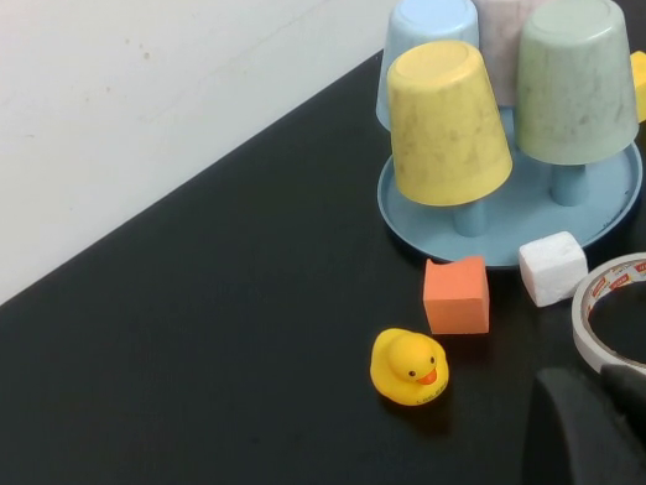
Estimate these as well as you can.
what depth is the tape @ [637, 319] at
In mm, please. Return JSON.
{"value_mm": 491}
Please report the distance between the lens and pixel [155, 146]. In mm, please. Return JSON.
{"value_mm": 699}
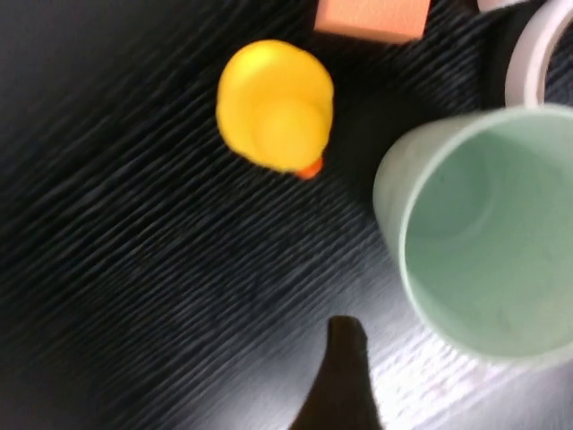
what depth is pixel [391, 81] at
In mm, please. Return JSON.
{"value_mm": 254}
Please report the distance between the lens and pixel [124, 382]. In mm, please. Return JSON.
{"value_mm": 269}
